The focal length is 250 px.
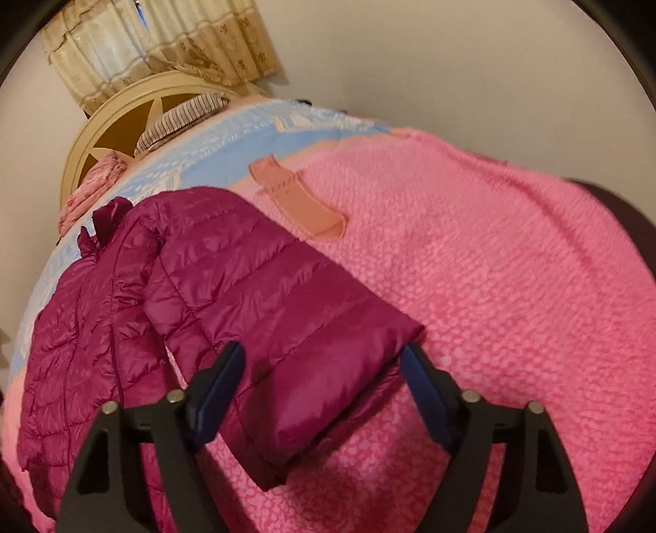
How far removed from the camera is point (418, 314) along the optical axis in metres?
0.157

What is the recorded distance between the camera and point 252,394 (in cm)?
12.9

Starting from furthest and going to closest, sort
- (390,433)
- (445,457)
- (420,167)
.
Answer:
(420,167) > (390,433) > (445,457)

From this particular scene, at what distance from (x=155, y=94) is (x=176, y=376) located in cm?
187.8

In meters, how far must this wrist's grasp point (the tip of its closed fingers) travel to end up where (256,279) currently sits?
0.087

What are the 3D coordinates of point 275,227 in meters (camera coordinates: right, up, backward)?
(-0.043, 0.050, -0.236)

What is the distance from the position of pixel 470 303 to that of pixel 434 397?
0.099 meters

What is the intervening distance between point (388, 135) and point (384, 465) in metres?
0.471

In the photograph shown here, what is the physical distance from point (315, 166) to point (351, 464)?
34.2cm

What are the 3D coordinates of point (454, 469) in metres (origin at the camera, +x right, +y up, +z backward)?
(0.033, -0.046, -0.042)

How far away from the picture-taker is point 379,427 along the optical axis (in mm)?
122

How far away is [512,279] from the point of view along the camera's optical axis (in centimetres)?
14.9

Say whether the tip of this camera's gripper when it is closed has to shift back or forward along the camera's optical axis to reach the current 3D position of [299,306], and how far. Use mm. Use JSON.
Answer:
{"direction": "forward", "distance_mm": 33}

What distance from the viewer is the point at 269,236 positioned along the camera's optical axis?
0.224 metres

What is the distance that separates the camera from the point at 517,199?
0.209 m

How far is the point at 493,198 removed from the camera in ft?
0.720

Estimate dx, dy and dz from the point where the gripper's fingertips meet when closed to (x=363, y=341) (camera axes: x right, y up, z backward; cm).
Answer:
(2.2, 0.4, -0.1)

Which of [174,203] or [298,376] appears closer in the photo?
[298,376]

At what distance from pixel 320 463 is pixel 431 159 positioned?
36.5cm

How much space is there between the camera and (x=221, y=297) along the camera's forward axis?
0.184 metres

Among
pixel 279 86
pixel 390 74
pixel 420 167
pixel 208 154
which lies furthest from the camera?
pixel 279 86

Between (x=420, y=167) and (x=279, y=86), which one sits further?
(x=279, y=86)

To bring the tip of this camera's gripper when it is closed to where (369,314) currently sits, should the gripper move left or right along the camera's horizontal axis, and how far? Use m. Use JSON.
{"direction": "right", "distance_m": 0.027}

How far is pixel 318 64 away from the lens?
1.394m

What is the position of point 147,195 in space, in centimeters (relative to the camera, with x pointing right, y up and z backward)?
(-46.3, 22.7, -53.3)

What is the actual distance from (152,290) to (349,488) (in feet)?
0.780

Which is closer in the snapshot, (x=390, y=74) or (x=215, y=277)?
(x=215, y=277)
